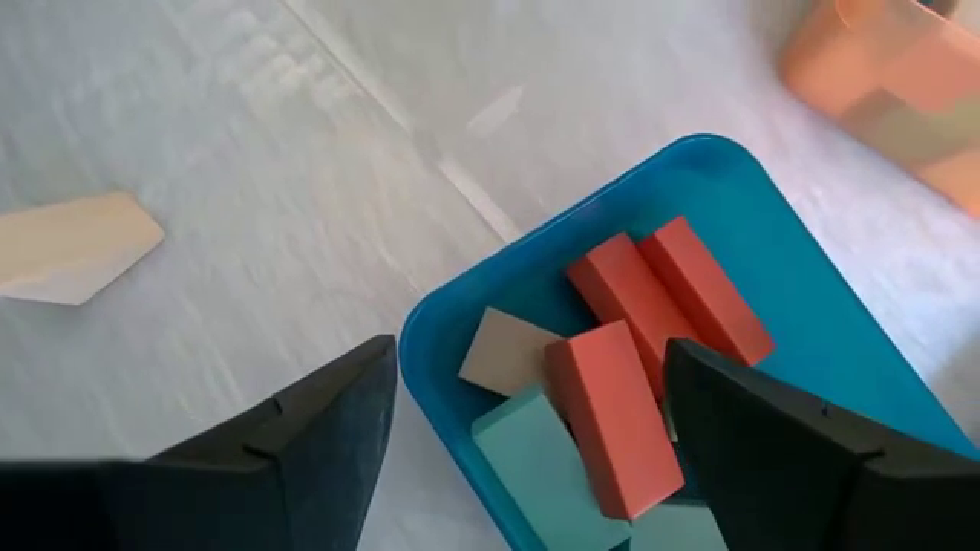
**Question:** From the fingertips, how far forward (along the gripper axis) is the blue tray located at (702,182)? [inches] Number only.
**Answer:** 3.0

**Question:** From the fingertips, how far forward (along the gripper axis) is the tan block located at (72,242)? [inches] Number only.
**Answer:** 3.1

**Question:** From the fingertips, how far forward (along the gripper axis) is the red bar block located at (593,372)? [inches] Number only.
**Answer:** 1.8

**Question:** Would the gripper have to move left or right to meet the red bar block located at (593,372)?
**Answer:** right

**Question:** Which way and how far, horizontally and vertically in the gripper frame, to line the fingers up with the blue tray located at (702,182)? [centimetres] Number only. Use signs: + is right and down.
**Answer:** [6.3, -2.5]

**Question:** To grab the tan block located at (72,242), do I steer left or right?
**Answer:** left

